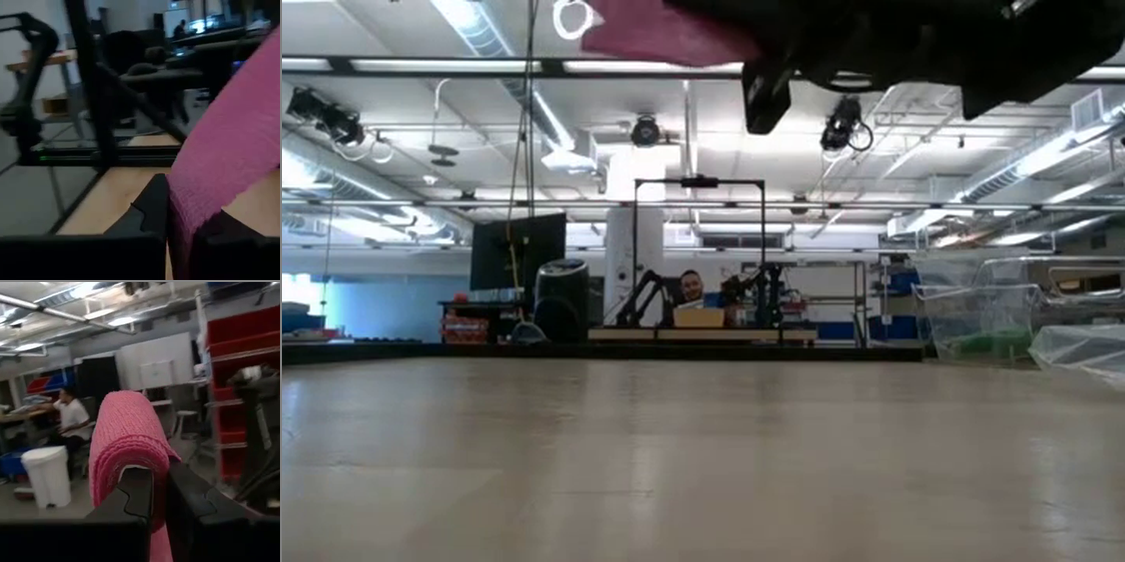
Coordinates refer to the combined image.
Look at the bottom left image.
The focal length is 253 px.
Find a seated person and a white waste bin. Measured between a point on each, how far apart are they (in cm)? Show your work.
Seated person: pixel (69, 414), depth: about 297.9 cm
White waste bin: pixel (49, 477), depth: about 255.9 cm
Gap in the image plane: about 66.5 cm
Depth gap = 297.9 - 255.9 = 42.0 cm
Distance = sqrt(gap in the image plane^2 + depth gap^2) = sqrt(66.5^2 + 42.0^2) = 78.7 cm
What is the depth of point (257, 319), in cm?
181.3
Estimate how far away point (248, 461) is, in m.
0.620
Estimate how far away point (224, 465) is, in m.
1.913
